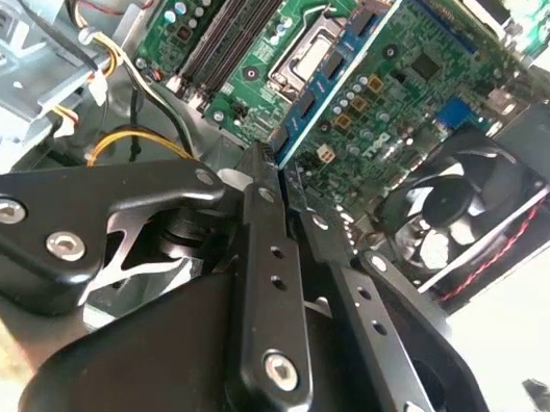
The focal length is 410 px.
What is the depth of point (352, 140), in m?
0.347
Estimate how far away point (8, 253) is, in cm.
6.9
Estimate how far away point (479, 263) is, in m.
0.226
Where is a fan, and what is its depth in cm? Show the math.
Location: (470, 184)
Endpoints: (401, 261), (511, 156)
Span in pixels = √((511 − 401)² + (261 − 156)²) = 152 px
Real span ≈ 9.2 cm
Distance = focal length × real span ÷ span in pixels = 410 × 9.2 ÷ 152 = 24.8 cm
